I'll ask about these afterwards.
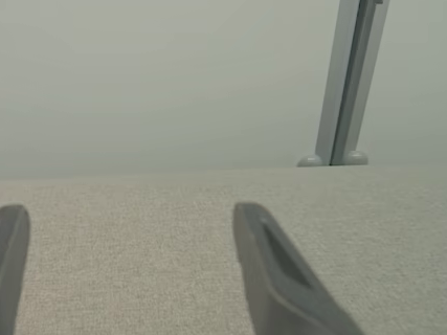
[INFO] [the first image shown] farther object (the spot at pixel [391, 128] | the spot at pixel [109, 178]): the spot at pixel [391, 128]
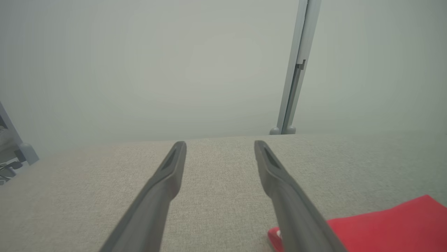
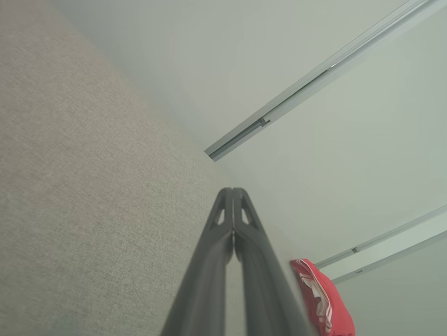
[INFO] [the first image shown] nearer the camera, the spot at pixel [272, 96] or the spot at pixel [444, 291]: the spot at pixel [444, 291]
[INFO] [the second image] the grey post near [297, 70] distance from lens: 629mm
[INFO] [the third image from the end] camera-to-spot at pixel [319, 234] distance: 399mm
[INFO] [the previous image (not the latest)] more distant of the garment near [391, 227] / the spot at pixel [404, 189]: the spot at pixel [404, 189]
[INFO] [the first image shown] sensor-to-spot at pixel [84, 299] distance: 312mm
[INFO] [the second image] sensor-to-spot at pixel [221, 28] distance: 521mm
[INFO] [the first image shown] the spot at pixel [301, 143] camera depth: 840mm
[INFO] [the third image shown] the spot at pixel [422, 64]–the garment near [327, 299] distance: 711mm
